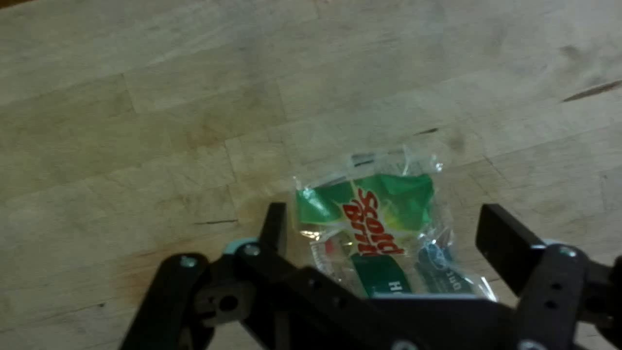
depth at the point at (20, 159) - 186 millimetres.
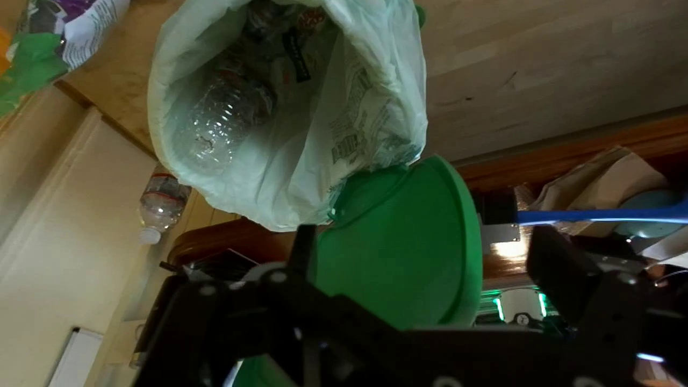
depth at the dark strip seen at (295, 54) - 450 millimetres.
